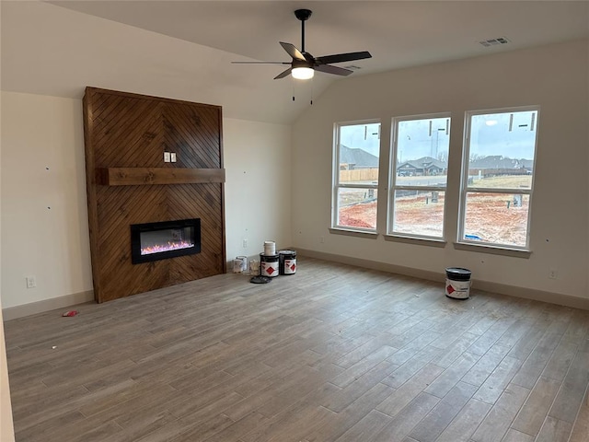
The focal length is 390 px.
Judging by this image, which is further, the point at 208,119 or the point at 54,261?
the point at 208,119

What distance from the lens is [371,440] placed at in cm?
233

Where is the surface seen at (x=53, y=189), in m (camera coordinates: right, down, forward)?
(-2.70, -0.36, 4.35)

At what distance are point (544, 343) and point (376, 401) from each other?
6.51ft

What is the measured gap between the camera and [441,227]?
5559 mm

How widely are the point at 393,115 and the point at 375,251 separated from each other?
2110mm

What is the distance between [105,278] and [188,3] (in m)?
3.20

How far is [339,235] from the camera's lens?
6.63 m

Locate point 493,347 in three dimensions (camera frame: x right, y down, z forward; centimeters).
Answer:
(182, 115, 354)

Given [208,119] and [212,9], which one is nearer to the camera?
[212,9]

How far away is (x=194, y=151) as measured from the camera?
17.8ft

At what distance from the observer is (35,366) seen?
321 centimetres

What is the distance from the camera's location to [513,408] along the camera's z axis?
2.66m

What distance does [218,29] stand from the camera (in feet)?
13.0

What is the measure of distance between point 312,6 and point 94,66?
2424mm

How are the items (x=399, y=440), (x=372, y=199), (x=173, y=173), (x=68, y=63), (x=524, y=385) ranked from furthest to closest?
(x=372, y=199) → (x=173, y=173) → (x=68, y=63) → (x=524, y=385) → (x=399, y=440)

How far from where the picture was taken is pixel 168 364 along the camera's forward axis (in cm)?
324

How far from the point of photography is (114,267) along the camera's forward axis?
475 cm

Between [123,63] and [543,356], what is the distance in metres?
5.04

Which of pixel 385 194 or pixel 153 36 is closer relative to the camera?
pixel 153 36

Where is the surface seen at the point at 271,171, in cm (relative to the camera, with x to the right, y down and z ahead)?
(-41, -86, 680)

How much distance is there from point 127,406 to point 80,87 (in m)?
3.42

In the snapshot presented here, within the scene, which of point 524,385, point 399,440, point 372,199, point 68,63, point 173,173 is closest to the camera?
point 399,440
